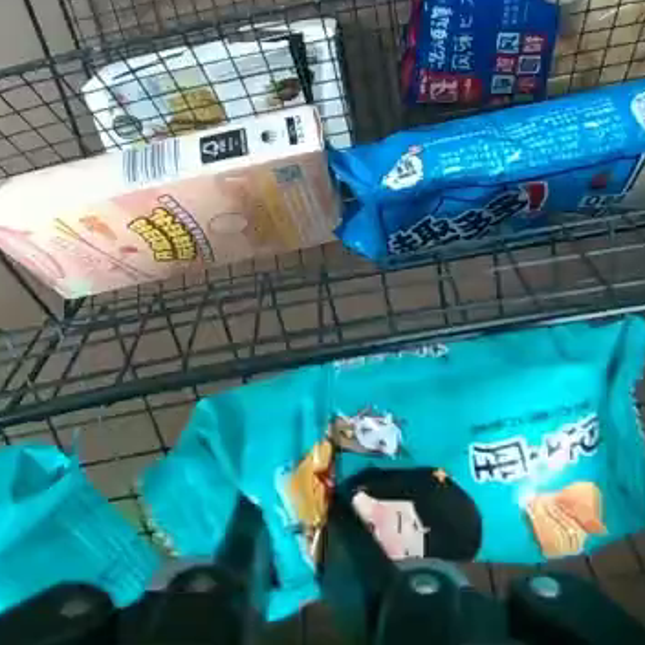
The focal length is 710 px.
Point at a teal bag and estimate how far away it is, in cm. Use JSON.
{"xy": [486, 448], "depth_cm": 13.6}
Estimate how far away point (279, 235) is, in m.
0.343
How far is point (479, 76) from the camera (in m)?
0.432
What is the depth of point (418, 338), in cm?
11.9
